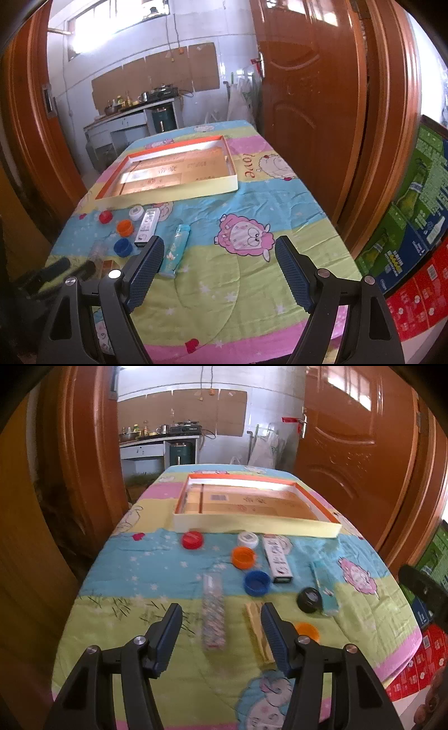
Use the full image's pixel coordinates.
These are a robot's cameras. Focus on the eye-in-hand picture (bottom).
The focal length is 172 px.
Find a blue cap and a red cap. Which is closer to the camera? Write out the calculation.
Blue cap: pixel (256, 583), depth ≈ 19.2 cm
Red cap: pixel (192, 540), depth ≈ 23.0 cm
Compare the depths: 19.2 < 23.0
Answer: blue cap
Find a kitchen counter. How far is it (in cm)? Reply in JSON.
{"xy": [157, 439], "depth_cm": 124.6}
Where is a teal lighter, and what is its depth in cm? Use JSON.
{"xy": [325, 587], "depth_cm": 18.5}
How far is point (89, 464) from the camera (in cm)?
16.8
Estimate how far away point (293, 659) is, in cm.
6.4
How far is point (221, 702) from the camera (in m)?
0.104
